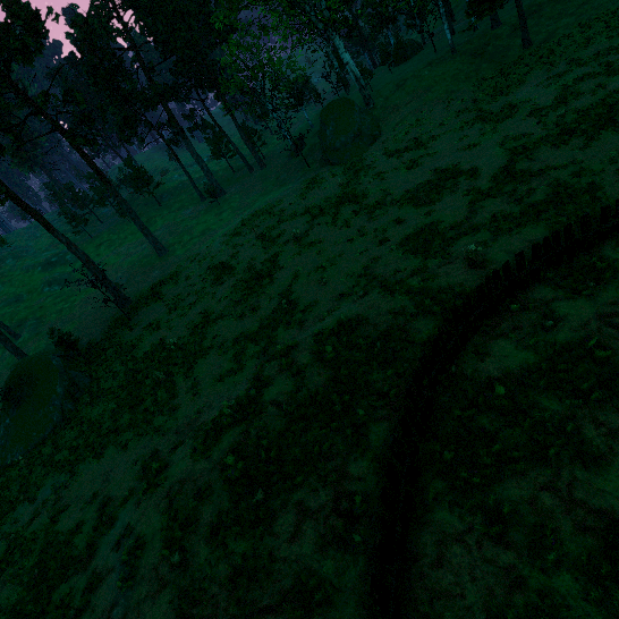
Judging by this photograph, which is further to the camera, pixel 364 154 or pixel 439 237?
pixel 364 154

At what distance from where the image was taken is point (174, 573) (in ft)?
28.2

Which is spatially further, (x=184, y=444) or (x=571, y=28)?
(x=571, y=28)

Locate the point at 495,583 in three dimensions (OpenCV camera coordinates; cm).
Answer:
(309, 454, 616)

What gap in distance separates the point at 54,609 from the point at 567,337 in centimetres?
1703

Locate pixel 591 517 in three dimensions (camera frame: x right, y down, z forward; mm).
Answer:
(5329, 3940, 7101)

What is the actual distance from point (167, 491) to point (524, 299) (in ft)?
41.3

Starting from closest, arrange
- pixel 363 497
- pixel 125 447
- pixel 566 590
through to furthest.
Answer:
pixel 566 590 → pixel 363 497 → pixel 125 447

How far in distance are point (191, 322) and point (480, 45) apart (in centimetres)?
3624

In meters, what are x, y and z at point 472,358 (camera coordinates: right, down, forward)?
(4.44, 1.34, 10.13)

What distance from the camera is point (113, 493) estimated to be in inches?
542

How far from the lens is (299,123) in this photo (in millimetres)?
69878

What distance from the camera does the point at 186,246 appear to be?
1648 inches

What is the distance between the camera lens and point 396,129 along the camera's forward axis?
114 feet

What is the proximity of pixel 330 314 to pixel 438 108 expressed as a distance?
27122mm

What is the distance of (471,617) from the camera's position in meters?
5.78

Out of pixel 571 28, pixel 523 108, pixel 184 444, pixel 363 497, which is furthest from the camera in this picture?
pixel 571 28

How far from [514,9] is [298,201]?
2803 centimetres

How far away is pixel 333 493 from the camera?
331 inches

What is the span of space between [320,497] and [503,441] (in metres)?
4.31

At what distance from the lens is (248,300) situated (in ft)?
72.5

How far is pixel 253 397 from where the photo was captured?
12265 mm

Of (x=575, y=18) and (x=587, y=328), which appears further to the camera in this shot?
(x=575, y=18)
